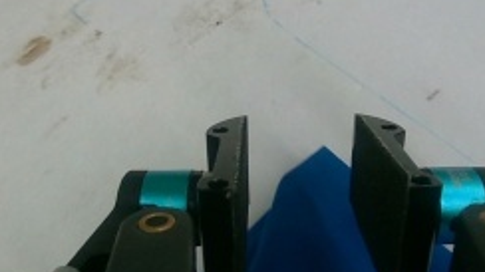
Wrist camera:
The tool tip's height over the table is 27 mm.
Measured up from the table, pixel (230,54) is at 0 mm.
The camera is 132 mm above the table.
